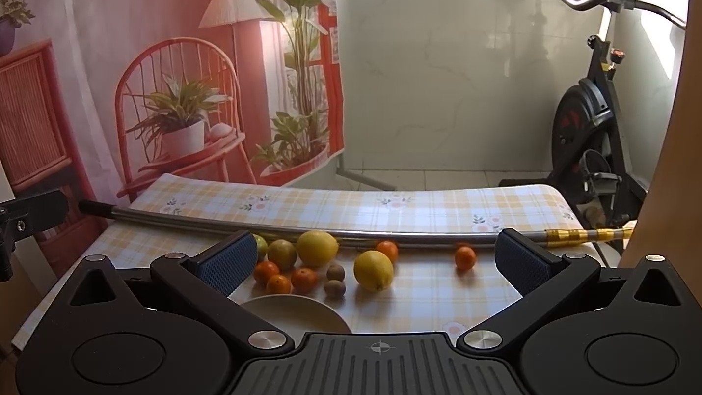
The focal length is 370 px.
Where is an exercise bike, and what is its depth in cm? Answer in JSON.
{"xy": [590, 160], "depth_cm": 88.5}
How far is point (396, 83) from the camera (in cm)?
160.2
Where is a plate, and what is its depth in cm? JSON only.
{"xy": [298, 316], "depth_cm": 44.7}
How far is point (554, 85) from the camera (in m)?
1.559
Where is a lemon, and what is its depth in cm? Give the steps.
Location: (372, 265)
Opposite edges: (353, 270), (393, 270)
Apparent size = 393 - 353 = 40 px
Real size: about 5.5 cm
Depth = focal length * real size / apparent size = 370 * 5.5 / 40 = 50.9 cm
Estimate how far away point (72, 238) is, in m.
0.674
